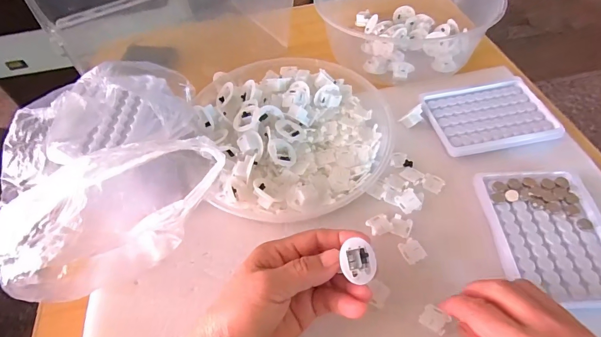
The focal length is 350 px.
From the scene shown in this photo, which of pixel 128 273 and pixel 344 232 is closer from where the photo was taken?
pixel 344 232

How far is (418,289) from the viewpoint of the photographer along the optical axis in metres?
0.30

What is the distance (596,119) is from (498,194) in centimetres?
143.4

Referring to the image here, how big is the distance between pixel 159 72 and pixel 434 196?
1.020ft

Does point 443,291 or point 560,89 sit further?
point 560,89

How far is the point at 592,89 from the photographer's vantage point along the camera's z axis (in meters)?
1.44

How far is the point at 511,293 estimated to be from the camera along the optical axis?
0.24 meters

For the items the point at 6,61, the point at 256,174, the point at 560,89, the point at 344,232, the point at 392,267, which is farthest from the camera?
the point at 560,89

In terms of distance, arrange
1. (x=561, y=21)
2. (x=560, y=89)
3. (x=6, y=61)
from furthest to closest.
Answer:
(x=561, y=21) → (x=560, y=89) → (x=6, y=61)

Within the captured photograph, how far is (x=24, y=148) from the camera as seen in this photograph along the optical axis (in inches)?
11.65

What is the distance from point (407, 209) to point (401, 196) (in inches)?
0.60

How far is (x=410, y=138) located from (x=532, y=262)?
0.563ft

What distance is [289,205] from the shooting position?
338 mm

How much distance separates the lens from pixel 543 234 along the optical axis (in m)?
0.32

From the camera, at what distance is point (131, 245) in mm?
319

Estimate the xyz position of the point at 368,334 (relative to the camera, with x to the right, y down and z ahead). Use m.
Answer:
(0.056, 0.136, 0.290)

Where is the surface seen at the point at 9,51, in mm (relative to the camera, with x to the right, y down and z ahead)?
(-923, -374, 1128)

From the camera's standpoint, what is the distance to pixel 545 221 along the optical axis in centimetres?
32.2

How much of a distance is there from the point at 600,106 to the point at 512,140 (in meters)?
1.40

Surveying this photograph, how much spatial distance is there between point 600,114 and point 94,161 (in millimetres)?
1750

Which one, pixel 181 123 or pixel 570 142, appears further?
pixel 570 142

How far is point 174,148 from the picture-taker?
22.2 centimetres

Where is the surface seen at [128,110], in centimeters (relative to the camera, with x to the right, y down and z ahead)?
(-13.0, -4.4, 26.8)
